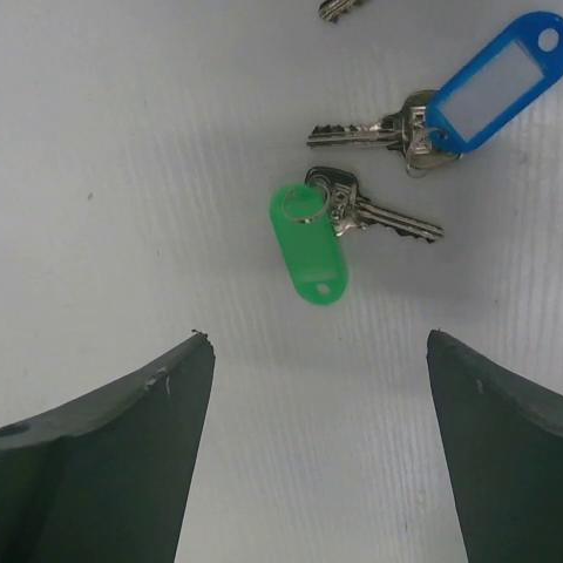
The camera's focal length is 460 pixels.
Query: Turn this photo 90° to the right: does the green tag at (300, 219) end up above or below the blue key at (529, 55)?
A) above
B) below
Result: A
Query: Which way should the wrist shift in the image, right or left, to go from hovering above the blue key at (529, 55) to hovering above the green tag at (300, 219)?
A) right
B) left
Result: B
